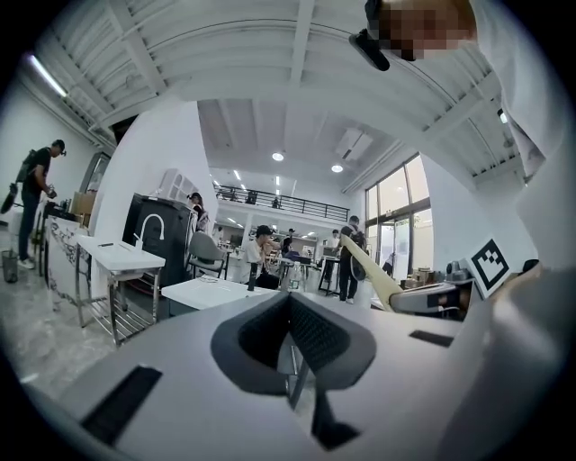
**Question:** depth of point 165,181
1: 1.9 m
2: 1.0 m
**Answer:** 1

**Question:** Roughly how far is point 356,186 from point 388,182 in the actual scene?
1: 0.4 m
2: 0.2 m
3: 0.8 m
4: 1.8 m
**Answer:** 4

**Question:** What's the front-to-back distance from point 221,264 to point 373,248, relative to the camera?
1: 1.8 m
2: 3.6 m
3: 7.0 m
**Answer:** 2

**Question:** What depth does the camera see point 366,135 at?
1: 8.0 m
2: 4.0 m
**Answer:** 2

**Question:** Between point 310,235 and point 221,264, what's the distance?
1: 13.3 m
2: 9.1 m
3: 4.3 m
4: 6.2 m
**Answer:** 4

